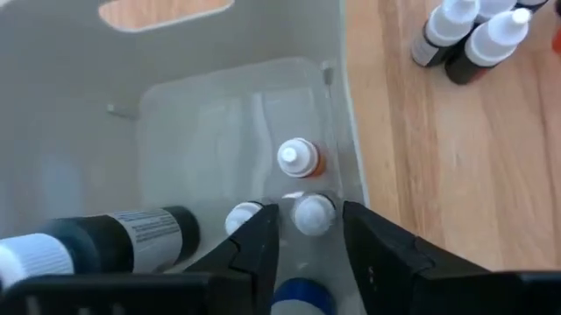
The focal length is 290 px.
If the left side of the image is trimmed away right up to the gripper, is the dark-bodied labelled bottle at (131, 235) removed?
=> yes
In normalised coordinates running from -1 at the left edge to +1 at the right edge, is the translucent grey plastic tray at (104, 104)'s horizontal coordinate negative or positive?
=> negative
If the dark-bodied labelled bottle at (131, 235) started tipping sideways toward the blue-topped bottle at (301, 297), which side of the dark-bodied labelled bottle at (131, 235), right or left as the camera sees it, would need a brace?
=> right
